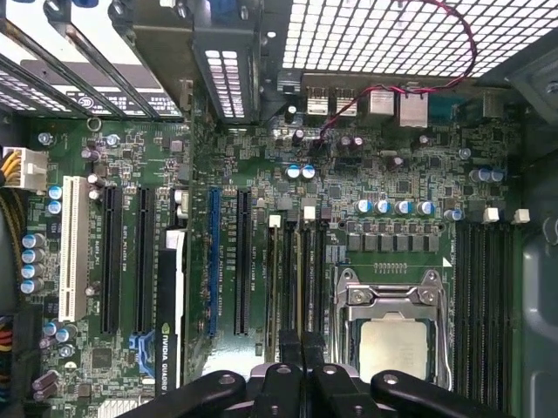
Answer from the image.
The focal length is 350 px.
If you measured from the camera, would the ram at (300, 279) or the dark card at (169, 314) be closer? Return JSON. Answer: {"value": "dark card"}
Can you tell how far the spot at pixel (426, 103) is from the camera, in mm? Return JSON. Answer: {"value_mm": 198}
The spot at pixel (207, 34) nearer to the lens than the spot at pixel (285, 185)? Return JSON. Answer: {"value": true}
